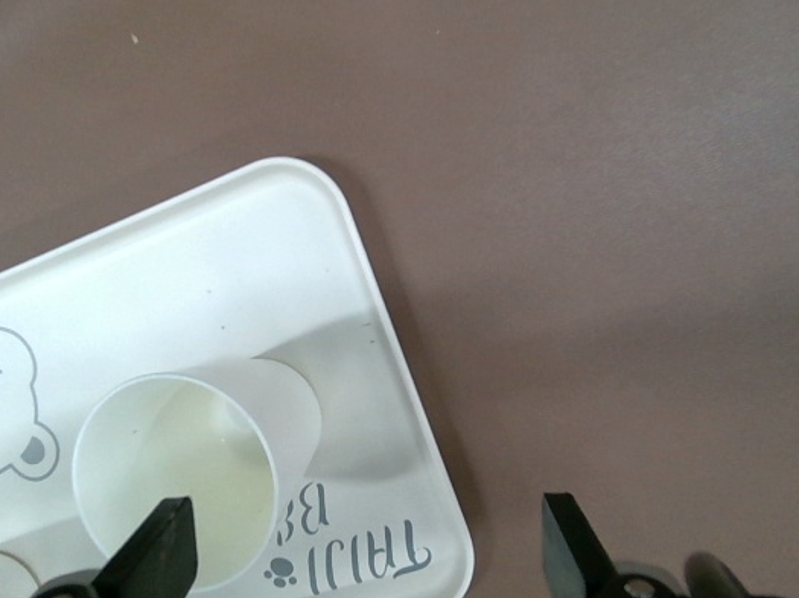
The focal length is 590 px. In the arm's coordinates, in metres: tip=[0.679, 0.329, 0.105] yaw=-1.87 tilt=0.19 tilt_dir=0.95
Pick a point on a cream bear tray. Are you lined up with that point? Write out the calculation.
Cream bear tray: pixel (245, 268)
Going straight down, the gripper lands at: (422, 411)
Gap right in the image ≈ -0.083 m
Gap up in the image ≈ 0.064 m
Image right, in the arm's axes = (cos(yaw), sin(yaw)) = (cos(-1.87), sin(-1.87)) = (-0.295, -0.956)
Image up, in the arm's axes = (-sin(yaw), cos(yaw)) = (0.956, -0.295)
Move = gap right * image right + gap up * image up = -0.083 * (-0.295, -0.956) + 0.064 * (0.956, -0.295) = (0.086, 0.060) m
Goal = tip + move = (0.679, 0.329) + (0.086, 0.060) = (0.765, 0.389) m
Distance to move = sqrt(0.086^2 + 0.060^2) = 0.105 m
Lined up (within 0.02 m)? 0.105 >= 0.02, so no
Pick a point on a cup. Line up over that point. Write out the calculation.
Cup: pixel (226, 438)
Going straight down, the gripper lands at: (422, 411)
Gap right in the image ≈ -0.095 m
Gap up in the image ≈ -0.017 m
Image right, in the arm's axes = (cos(yaw), sin(yaw)) = (cos(-1.87), sin(-1.87)) = (-0.295, -0.956)
Image up, in the arm's axes = (-sin(yaw), cos(yaw)) = (0.956, -0.295)
Move = gap right * image right + gap up * image up = -0.095 * (-0.295, -0.956) + (-0.017) * (0.956, -0.295) = (0.012, 0.096) m
Goal = tip + move = (0.679, 0.329) + (0.012, 0.096) = (0.691, 0.425) m
Distance to move = sqrt(0.012^2 + 0.096^2) = 0.097 m
Lined up already (within 0.02 m)? 0.097 >= 0.02, so no
